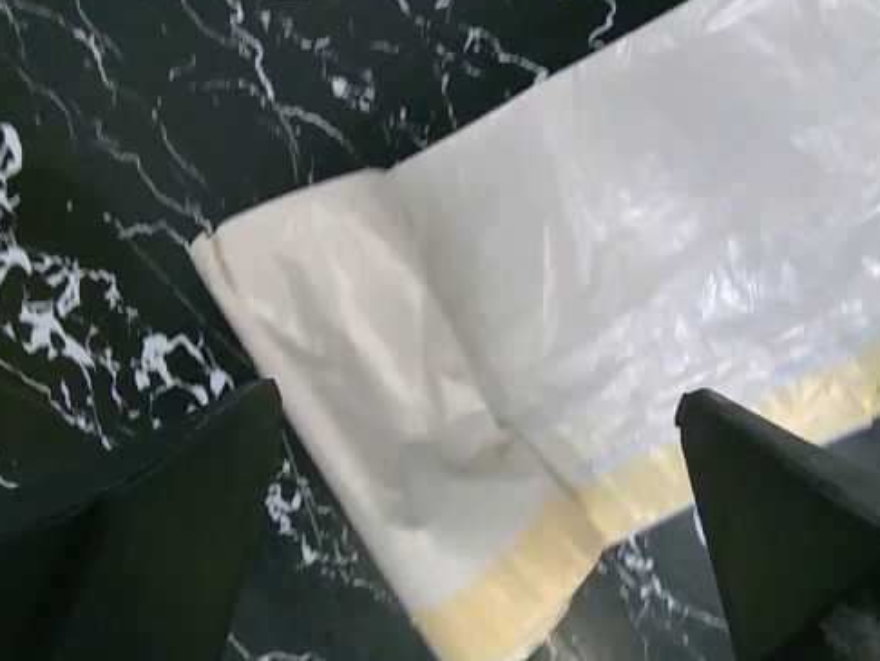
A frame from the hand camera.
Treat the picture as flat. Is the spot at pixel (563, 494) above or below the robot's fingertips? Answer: Below.
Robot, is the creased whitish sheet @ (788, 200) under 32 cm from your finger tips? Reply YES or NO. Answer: YES.
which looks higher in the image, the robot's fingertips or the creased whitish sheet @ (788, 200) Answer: The creased whitish sheet @ (788, 200).
